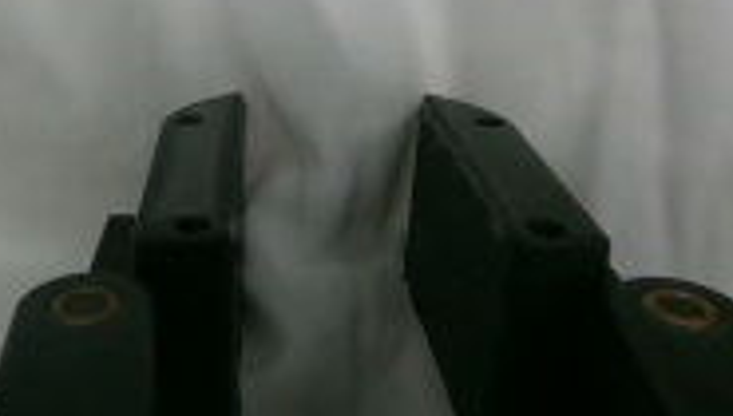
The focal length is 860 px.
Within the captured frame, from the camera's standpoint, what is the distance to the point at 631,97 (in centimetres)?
11.6

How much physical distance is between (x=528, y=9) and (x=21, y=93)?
70mm

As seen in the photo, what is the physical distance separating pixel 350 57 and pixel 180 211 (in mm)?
42

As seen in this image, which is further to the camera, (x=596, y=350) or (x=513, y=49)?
(x=513, y=49)

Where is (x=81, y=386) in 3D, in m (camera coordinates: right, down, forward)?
(-0.020, 0.013, 0.060)

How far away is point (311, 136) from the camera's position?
0.106m

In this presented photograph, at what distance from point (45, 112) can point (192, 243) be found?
0.139ft

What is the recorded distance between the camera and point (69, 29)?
4.31 inches

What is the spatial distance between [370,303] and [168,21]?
0.153 ft

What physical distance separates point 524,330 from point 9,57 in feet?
0.238

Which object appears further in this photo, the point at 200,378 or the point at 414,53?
the point at 414,53

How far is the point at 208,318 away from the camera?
0.076 m

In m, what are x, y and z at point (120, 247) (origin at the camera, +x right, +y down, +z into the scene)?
(-0.024, 0.004, 0.082)

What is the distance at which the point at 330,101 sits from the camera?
10.8 centimetres

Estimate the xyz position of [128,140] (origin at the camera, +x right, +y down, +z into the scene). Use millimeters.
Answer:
(-30, -8, 104)

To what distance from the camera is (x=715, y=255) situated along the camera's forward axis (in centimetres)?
10.5

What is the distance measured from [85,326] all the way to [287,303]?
3.4 centimetres

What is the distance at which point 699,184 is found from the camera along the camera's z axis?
109 mm

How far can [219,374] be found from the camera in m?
0.079

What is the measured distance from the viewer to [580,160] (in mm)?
111
